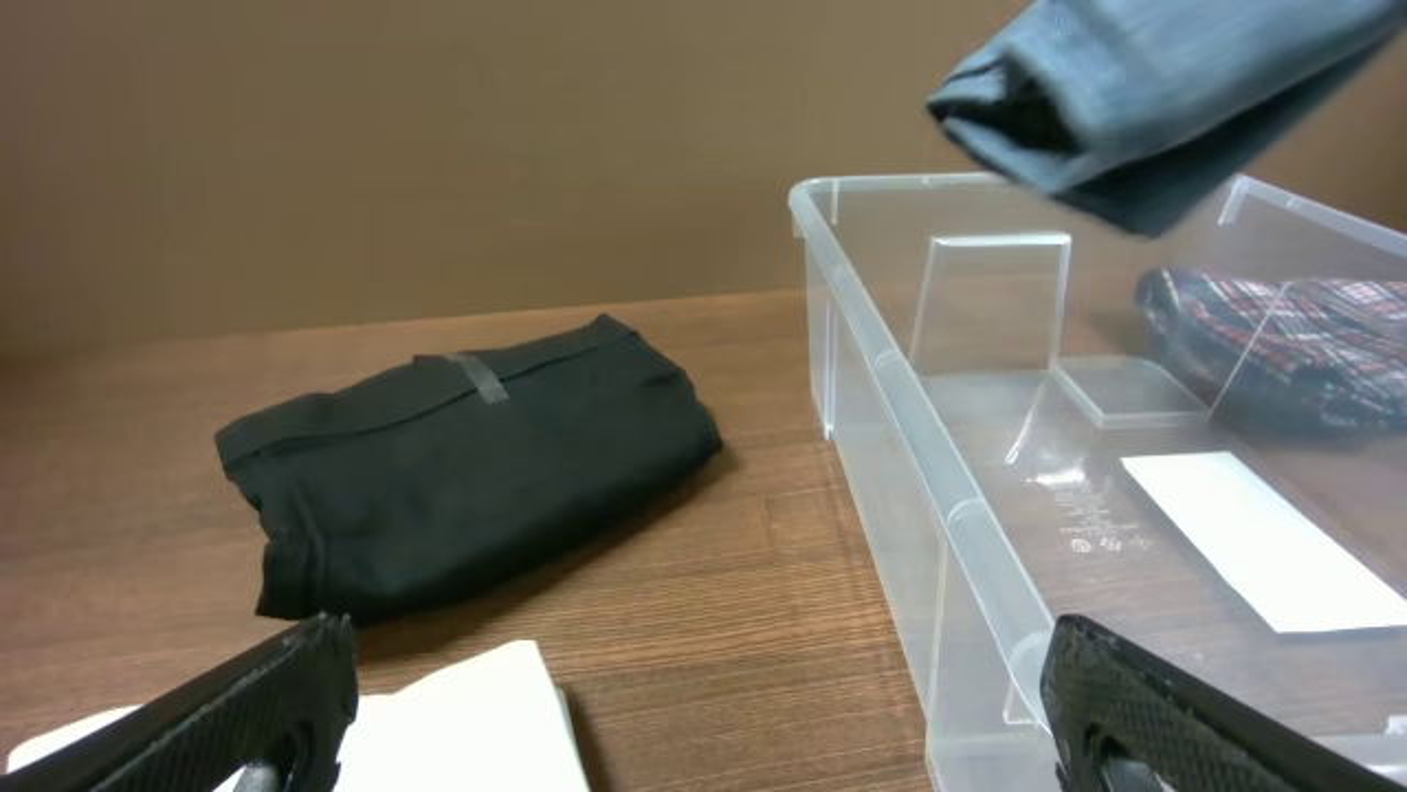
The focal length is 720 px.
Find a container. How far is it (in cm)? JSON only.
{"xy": [1034, 353], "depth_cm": 49.2}
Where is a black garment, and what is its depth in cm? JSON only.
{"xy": [423, 485], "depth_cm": 34.3}
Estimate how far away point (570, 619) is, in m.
0.321
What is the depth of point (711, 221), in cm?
59.3
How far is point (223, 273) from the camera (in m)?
0.567
